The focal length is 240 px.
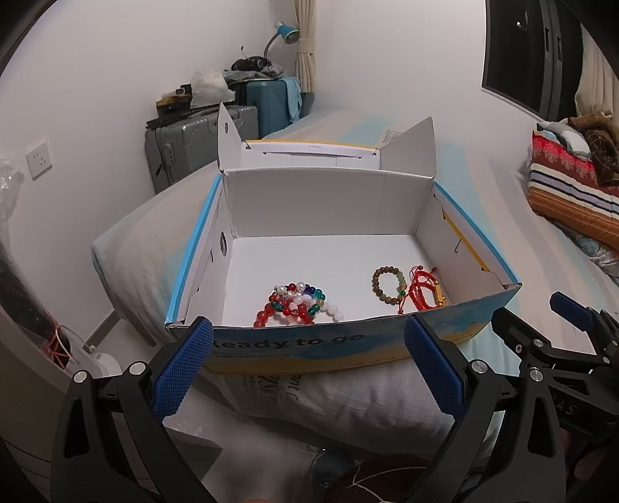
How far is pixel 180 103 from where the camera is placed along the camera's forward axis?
66.8 centimetres

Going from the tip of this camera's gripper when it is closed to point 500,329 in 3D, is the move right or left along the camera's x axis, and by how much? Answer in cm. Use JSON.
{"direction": "right", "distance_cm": 13.0}

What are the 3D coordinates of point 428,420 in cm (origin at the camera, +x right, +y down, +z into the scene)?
(14.3, 19.8, 20.5)

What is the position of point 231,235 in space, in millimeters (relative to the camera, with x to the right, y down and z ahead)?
(-121, -29, 363)

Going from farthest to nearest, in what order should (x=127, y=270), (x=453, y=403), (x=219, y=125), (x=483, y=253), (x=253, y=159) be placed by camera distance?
(x=253, y=159)
(x=127, y=270)
(x=219, y=125)
(x=483, y=253)
(x=453, y=403)

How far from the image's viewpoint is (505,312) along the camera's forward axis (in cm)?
11.4

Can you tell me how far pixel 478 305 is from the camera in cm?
17.9

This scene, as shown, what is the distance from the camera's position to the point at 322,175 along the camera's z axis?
1.070 ft

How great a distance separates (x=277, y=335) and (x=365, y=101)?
55.19 inches

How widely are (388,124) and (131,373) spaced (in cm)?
139.3

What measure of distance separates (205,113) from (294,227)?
0.697m

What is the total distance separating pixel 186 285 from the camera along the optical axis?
176mm

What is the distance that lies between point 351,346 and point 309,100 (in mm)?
1483

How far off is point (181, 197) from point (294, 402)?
0.442m

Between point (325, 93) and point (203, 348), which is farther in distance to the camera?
point (325, 93)

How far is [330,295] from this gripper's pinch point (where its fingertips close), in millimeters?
183

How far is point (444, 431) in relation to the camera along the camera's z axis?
7.70 inches

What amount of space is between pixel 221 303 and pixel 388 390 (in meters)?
0.226

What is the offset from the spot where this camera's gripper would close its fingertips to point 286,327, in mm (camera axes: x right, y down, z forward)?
(-13, 13, 19)

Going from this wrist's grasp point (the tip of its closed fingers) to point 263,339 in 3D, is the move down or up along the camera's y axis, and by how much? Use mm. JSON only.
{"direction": "down", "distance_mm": 26}

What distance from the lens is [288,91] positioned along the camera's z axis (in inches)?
40.14

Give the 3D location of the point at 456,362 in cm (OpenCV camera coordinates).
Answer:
(5.3, 3.9, 6.6)

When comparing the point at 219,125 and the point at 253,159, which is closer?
the point at 219,125

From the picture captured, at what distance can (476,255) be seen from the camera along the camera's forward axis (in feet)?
0.841

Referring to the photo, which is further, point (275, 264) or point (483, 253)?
point (275, 264)

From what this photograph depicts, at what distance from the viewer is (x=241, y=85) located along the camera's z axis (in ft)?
2.829

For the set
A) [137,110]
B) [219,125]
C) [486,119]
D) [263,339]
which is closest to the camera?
[263,339]
